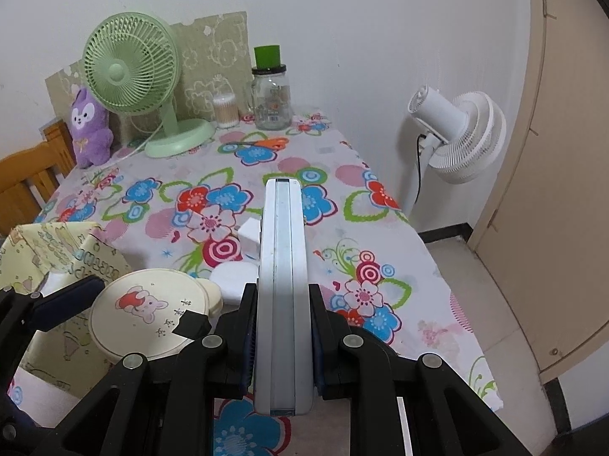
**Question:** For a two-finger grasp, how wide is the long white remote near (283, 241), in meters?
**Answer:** It measures about 0.020 m.

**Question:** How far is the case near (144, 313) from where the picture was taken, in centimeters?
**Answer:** Roughly 12.1 cm.

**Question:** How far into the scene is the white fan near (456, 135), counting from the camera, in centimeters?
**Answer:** Depth: 53.4 cm.

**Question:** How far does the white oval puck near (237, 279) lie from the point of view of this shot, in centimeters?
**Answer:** 24.3 cm, roughly.

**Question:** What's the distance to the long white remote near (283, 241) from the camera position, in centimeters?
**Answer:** Roughly 11.6 cm.

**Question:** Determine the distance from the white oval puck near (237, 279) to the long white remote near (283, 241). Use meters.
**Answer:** Roughly 0.141 m.

